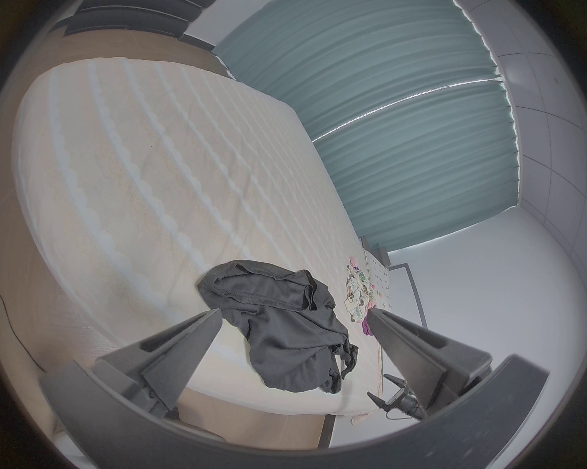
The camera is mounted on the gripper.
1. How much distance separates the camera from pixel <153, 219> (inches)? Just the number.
6.1
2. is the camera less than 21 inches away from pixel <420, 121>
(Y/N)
N
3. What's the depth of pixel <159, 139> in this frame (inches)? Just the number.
6.9
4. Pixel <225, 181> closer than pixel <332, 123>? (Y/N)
Y
